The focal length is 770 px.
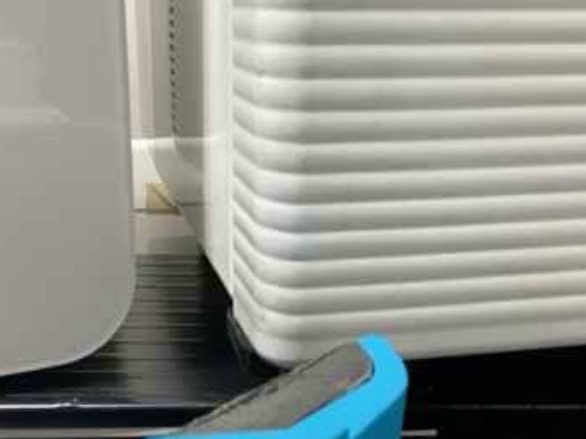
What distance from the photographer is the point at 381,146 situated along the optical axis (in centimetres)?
19.4

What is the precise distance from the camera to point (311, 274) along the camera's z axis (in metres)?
0.20

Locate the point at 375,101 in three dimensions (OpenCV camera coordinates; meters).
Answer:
(0.020, -0.029, 0.191)

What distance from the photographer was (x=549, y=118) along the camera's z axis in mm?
197

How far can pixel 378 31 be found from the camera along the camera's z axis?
0.611ft

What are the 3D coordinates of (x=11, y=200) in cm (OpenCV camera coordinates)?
(-7.6, -0.5, 20.5)

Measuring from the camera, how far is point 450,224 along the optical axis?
20.4 cm

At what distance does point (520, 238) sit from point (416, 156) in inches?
1.48

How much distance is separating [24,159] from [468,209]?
11.7cm

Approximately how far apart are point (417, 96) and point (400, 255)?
4.2 centimetres

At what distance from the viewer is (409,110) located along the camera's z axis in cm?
19.3

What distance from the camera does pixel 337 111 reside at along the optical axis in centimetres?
19.1

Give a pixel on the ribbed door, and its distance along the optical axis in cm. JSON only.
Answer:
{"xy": [487, 110], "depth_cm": 19.5}

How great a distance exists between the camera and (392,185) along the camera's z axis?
19.8 cm
